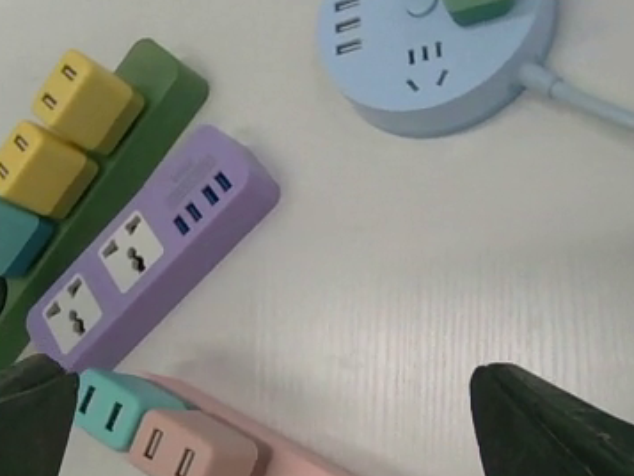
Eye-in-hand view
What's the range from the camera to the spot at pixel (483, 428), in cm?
14.0 cm.
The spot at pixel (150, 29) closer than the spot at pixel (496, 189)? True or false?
False.
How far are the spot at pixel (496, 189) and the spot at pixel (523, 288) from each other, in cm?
4.7 cm.
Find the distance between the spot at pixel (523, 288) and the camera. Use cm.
30.0 cm.
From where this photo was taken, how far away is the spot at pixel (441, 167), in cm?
33.2 cm.
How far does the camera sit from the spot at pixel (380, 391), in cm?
31.4 cm.
